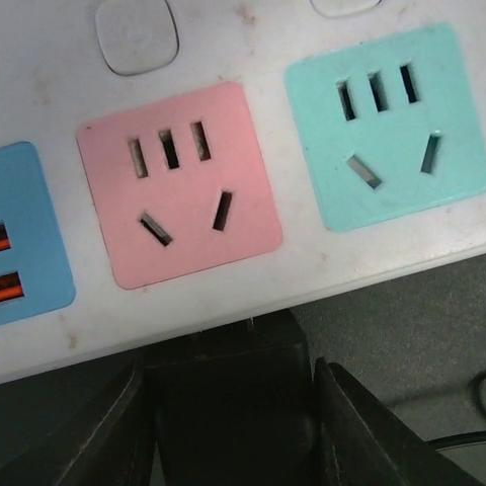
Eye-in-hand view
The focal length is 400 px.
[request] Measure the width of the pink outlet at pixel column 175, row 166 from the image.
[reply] 33 millimetres wide.
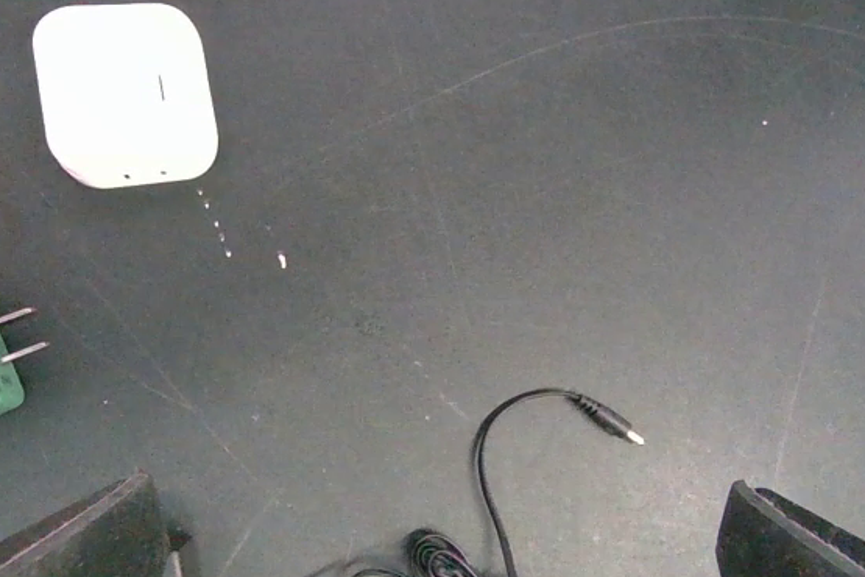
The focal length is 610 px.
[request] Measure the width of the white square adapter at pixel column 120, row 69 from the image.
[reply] 57 millimetres wide.
